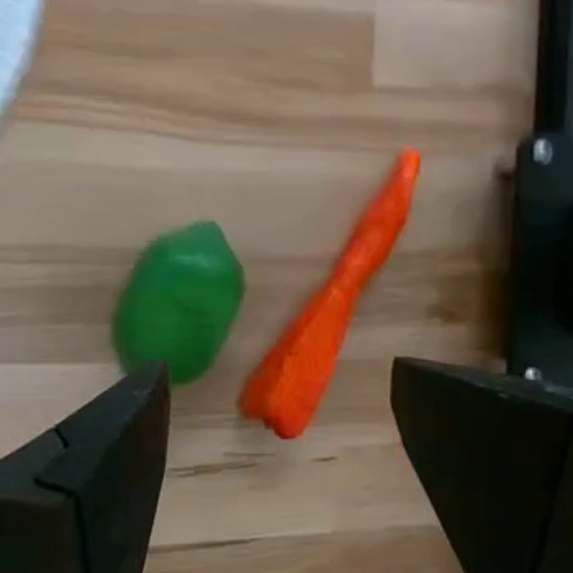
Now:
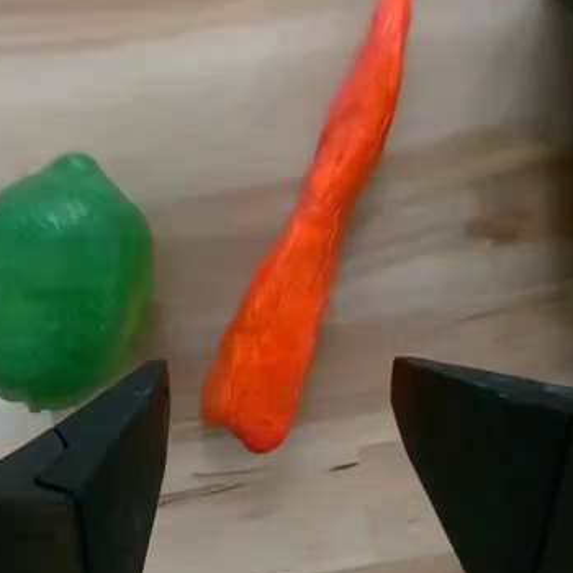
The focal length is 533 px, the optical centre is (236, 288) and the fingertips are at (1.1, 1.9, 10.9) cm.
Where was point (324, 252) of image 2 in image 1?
[347, 311]
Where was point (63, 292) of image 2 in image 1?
[200, 312]
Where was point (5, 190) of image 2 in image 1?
[162, 238]
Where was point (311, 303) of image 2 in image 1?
[335, 343]
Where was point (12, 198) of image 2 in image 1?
[170, 245]
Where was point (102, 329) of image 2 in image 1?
[216, 340]
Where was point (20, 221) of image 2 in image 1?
[179, 262]
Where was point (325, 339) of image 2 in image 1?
[337, 368]
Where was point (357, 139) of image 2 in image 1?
[378, 242]
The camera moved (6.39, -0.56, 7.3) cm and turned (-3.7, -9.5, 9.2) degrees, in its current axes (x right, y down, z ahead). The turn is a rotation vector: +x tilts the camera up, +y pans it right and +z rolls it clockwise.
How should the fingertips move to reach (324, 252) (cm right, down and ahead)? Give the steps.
In image 1: (347, 311)
Lens distortion: small
Without the rotation = (347, 311) rotated by (3.7, 9.5, -9.2) degrees = (443, 251)
Disparity in x = 443 - 324 = 119 px
Pixels from centre = 443 - 236 = 207 px
Depth = (focal length * move right - pixels from centre * move ahead) / disparity = (533 * 6.39 - 207 * 7.3) / 119 = (3405.87 - 1511.1) / 119 = 1894.77 / 119 = 15.9 cm
Right of the camera = (x - centre x) * depth / focal length = (324 - 236) * 15.9 / 533 = 2.6 cm
Down from the camera = (y - centre y) * depth / focal length = (252 - 288) * 15.9 / 533 = -1.1 cm
From the fingertips = (right, down, depth) - fingertips = (2.6, -1.1, 15.9) - (1.1, 1.9, 10.9) = (1.5, -3.0, 5.0) cm
Would the fingertips close on that exact spot? no
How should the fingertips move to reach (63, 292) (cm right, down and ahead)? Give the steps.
In image 1: (200, 312)
Lens distortion: small
Without the rotation = (200, 312) rotated by (3.7, 9.5, -9.2) degrees = (290, 276)
Disparity in x = 290 - 63 = 227 px
Pixels from centre = 290 - 236 = 54 px
Depth = (focal length * move right - pixels from centre * move ahead) / disparity = (533 * 6.39 - 54 * 7.3) / 227 = (3405.87 - 394.2) / 227 = 3011.67 / 227 = 13.3 cm
Right of the camera = (x - centre x) * depth / focal length = (63 - 236) * 13.3 / 533 = -4.3 cm
Down from the camera = (y - centre y) * depth / focal length = (292 - 288) * 13.3 / 533 = 0.1 cm
From the fingertips = (right, down, depth) - fingertips = (-4.3, 0.1, 13.3) - (1.1, 1.9, 10.9) = (-5.4, -1.8, 2.4) cm
Would the fingertips close on that exact spot? no
